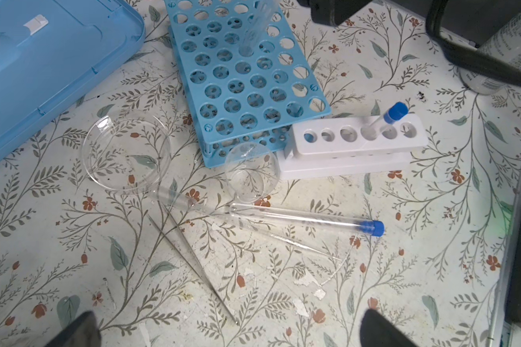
If the camera pans left, will the white rack at x=353, y=140 drift toward the middle of the frame?

No.

Panning which way, right or left, would be sensible if you want the white rack at x=353, y=140 centred in the shot?

Right.

